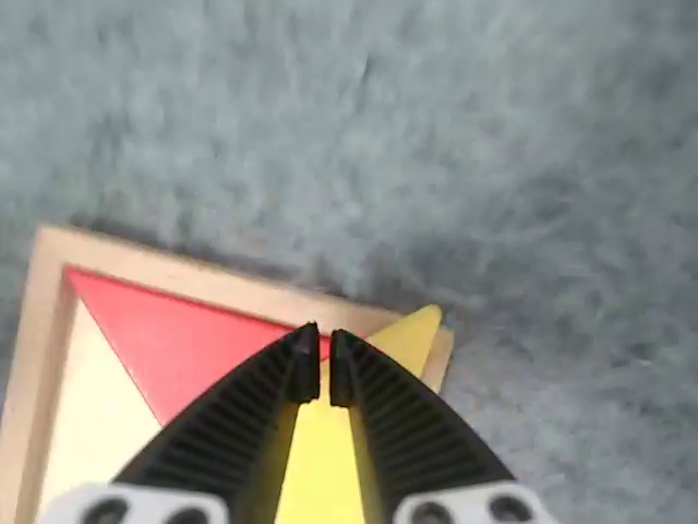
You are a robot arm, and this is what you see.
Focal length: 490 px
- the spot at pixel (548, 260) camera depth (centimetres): 14.3
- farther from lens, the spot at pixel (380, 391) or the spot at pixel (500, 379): spot at pixel (500, 379)
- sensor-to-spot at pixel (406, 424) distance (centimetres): 9.4
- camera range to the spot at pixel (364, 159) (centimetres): 14.2
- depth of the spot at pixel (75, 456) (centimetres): 15.4
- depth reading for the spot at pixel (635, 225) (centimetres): 14.1
